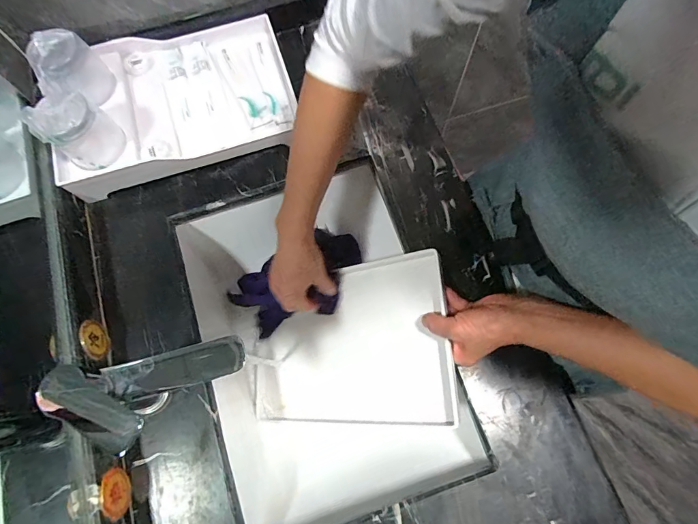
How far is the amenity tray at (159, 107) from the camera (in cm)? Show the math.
Opposite edges: (52, 148), (289, 75)
Real size: about 36.6 cm
Size in the image = sqrt((289 - 52)^2 + (148 - 75)^2) = 248 px
Focal length: about 380 px
Distance = focal length * real size / size in the image = 380 * 36.6 / 248 = 56.1 cm
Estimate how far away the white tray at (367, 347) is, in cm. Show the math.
Opposite edges: (252, 363), (454, 363)
Real size: about 28.5 cm
Size in the image = 454 - 252 = 202 px
Distance = focal length * real size / size in the image = 380 * 28.5 / 202 = 53.6 cm
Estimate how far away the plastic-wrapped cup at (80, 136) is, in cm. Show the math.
Opposite edges: (40, 101), (117, 160)
Real size: about 12.8 cm
Size in the image = sqrt((117 - 40)^2 + (160 - 101)^2) = 97 px
Distance = focal length * real size / size in the image = 380 * 12.8 / 97 = 50.1 cm
